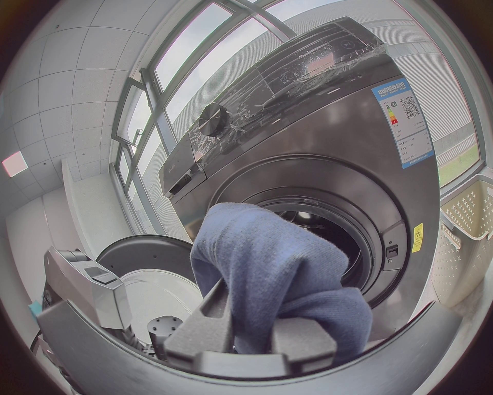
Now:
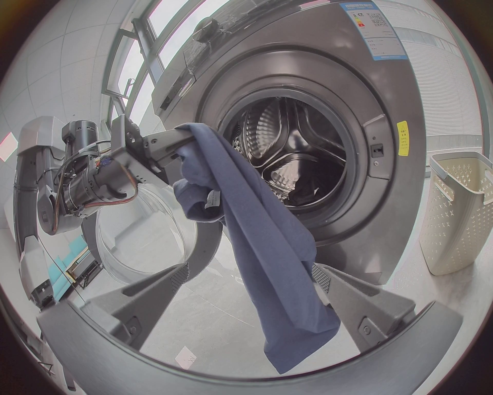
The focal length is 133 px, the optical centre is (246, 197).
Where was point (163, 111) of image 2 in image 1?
[172, 196]
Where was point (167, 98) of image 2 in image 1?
[177, 185]
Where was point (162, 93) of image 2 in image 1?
[170, 179]
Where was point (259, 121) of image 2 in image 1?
hidden
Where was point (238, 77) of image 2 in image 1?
[253, 184]
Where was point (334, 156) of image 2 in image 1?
hidden
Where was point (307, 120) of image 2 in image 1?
hidden
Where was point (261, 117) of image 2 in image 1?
hidden
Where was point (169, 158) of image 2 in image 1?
moved
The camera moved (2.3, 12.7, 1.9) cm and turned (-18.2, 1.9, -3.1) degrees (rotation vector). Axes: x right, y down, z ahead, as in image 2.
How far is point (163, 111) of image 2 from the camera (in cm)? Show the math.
Same point in image 1: (172, 196)
Lens distortion: too large to triangulate
Estimated depth ~ 31.7 cm
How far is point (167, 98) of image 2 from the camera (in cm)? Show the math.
Same point in image 1: (177, 185)
Lens distortion: too large to triangulate
Estimated depth ~ 27.5 cm
